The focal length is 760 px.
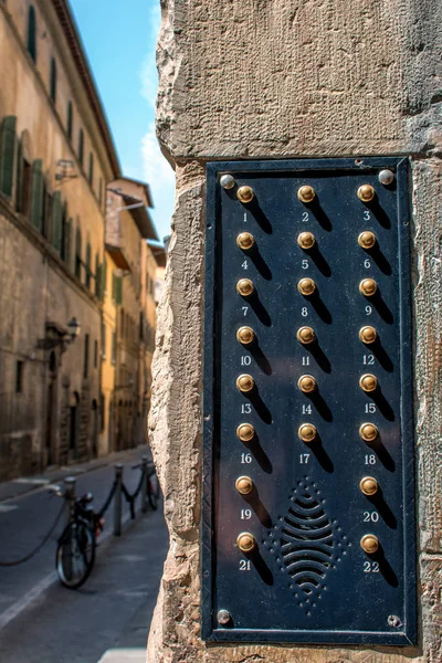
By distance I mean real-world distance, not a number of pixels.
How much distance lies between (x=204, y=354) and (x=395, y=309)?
0.51 meters

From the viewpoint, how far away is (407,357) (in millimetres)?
1969

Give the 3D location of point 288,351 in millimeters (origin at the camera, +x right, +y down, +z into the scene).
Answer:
(178, 54, 1996)

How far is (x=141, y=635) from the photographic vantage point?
207 inches

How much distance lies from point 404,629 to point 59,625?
181 inches

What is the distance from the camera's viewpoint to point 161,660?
1.93 meters

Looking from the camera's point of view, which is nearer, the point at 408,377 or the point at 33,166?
the point at 408,377

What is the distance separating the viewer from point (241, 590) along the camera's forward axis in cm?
192

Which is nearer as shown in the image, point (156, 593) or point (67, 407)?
point (156, 593)

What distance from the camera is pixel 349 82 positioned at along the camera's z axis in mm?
2059

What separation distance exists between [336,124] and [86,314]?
28012mm

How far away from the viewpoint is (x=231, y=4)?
209 centimetres

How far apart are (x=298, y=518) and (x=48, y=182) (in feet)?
68.4

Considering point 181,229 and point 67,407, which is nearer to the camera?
point 181,229

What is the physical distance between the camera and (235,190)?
6.80 feet

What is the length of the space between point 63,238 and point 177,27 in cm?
2273

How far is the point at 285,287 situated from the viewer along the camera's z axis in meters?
2.02

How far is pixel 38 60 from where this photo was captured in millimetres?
20312

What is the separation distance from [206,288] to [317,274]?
30 centimetres

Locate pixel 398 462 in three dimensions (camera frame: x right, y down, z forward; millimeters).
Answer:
(451, 333, 1937)

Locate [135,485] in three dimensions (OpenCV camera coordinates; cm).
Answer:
(-195, 351, 1736)

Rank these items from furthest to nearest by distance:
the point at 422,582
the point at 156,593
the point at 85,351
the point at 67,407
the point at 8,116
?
1. the point at 85,351
2. the point at 67,407
3. the point at 8,116
4. the point at 156,593
5. the point at 422,582

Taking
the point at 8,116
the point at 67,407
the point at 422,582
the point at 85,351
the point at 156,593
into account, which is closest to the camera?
the point at 422,582
